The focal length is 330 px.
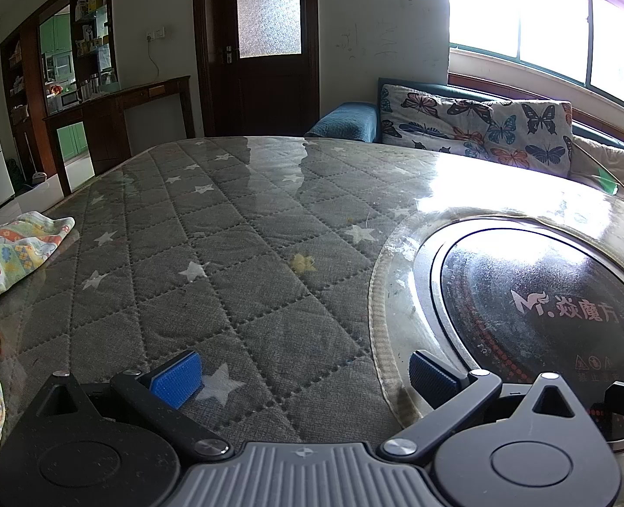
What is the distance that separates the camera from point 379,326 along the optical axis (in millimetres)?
180

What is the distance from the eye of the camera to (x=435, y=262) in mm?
235

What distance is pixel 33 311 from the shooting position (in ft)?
0.599

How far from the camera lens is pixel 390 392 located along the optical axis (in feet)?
0.468

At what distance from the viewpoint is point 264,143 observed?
1.633 ft

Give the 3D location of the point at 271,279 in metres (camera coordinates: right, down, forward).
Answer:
(-0.027, 0.017, 0.214)

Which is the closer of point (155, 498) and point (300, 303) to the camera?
point (155, 498)

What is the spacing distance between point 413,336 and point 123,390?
0.152 m

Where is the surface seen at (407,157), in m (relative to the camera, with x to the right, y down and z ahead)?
(0.139, -0.142, 0.445)

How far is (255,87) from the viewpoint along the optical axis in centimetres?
207.2

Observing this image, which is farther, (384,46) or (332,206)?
(384,46)

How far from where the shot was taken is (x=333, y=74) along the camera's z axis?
1.755 metres

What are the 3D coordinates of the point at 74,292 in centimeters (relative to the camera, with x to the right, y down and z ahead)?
(-18.7, 2.7, 20.3)

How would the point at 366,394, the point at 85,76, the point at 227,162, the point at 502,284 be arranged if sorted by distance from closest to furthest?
the point at 366,394 < the point at 502,284 < the point at 227,162 < the point at 85,76

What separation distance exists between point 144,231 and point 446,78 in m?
1.909

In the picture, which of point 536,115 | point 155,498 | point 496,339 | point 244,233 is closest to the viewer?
point 155,498

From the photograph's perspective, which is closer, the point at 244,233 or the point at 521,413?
the point at 521,413

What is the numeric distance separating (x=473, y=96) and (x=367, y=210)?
165.4 cm

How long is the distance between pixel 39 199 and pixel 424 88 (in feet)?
10.758

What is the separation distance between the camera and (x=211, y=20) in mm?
1781

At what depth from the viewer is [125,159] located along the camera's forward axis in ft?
6.958

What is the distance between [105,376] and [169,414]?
0.112 metres

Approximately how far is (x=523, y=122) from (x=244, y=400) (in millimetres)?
1847
